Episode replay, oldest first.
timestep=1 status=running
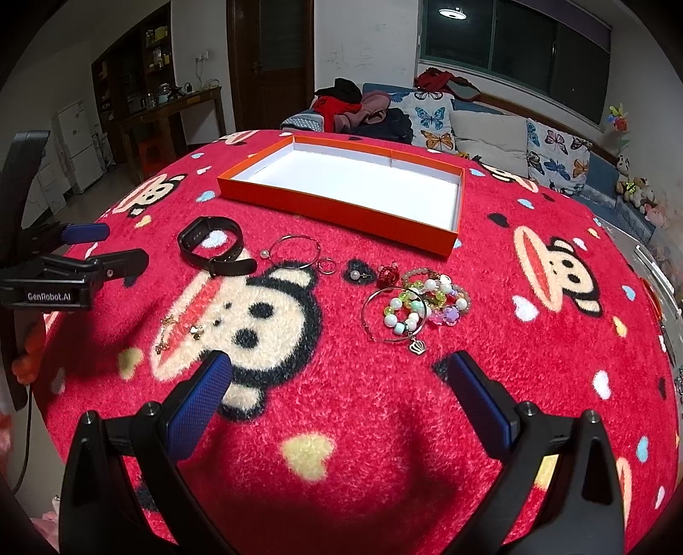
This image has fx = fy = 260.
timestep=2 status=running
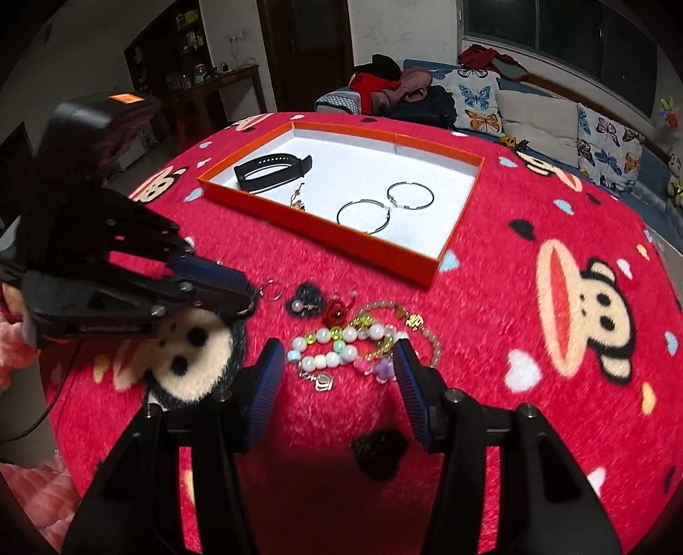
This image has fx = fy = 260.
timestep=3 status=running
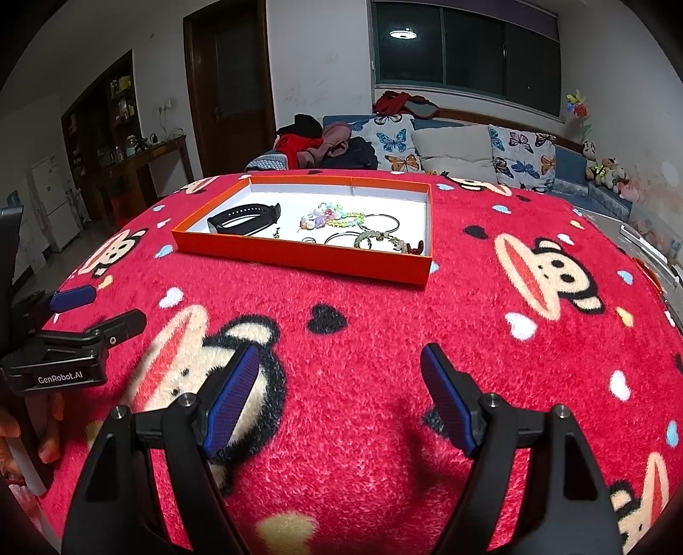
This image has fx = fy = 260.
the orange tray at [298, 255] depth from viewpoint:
234mm.
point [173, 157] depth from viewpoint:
2084mm.
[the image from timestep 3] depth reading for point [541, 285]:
213mm.
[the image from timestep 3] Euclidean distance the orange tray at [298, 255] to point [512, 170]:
1848mm.
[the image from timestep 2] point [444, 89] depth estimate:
1138mm.
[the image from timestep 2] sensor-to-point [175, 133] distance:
2028mm.
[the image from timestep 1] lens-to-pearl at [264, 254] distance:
240mm.
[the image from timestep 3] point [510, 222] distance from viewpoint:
312mm.
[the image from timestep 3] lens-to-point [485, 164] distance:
1485mm.
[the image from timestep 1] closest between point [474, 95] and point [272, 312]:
Point [272, 312].
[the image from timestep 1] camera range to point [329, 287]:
214mm.
